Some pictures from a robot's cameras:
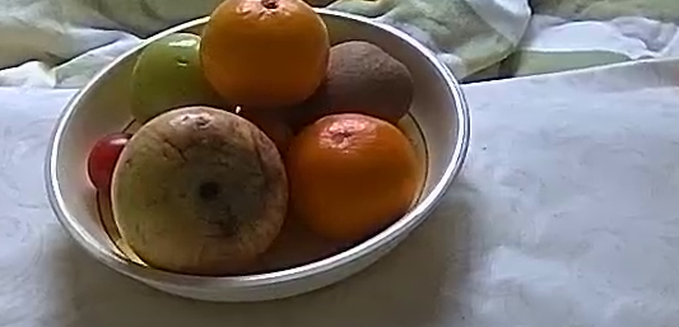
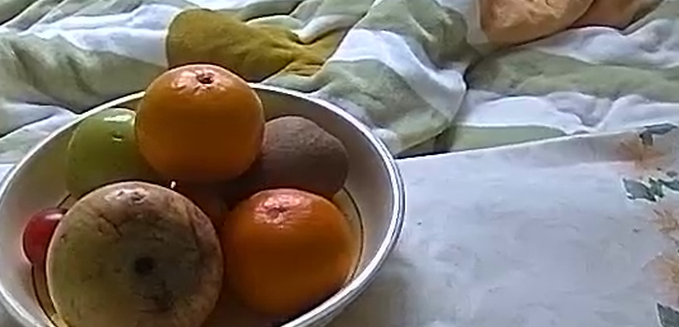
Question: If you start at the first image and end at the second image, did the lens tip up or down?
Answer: Up.

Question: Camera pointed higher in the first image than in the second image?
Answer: No.

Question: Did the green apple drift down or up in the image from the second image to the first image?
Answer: Up.

